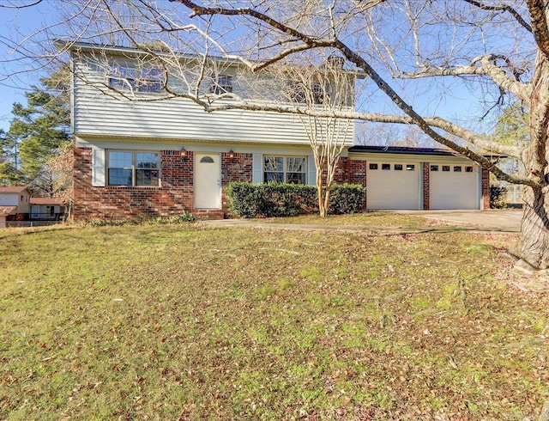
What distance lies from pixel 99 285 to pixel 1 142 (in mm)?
34226

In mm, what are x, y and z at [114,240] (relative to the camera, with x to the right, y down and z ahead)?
(-3532, 653, 7641)

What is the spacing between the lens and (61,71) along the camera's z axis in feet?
22.0

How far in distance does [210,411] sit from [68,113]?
27.2 meters

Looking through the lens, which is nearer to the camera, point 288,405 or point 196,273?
point 288,405

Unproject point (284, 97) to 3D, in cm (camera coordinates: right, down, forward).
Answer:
(32, -365, 1121)

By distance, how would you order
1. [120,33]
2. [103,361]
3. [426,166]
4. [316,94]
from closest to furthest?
[103,361] < [120,33] < [316,94] < [426,166]

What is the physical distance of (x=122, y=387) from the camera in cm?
263

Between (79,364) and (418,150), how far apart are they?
536 inches

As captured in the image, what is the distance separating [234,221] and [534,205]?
770cm

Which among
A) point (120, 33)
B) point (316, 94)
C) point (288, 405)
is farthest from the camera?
point (316, 94)

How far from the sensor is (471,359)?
292cm

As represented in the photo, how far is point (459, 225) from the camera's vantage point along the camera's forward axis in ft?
27.8

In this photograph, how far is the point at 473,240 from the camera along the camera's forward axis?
6488 millimetres

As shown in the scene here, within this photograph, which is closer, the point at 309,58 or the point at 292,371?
the point at 292,371

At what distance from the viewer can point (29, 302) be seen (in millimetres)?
4320

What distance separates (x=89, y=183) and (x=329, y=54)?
8134 millimetres

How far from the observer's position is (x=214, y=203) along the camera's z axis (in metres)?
11.8

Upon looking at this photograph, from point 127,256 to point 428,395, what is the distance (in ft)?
17.4

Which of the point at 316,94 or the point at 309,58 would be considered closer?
the point at 309,58

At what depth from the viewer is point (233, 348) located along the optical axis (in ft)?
10.4

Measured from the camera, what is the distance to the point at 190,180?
38.0ft

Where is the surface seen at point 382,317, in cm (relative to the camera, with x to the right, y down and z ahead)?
(115, 114, 371)
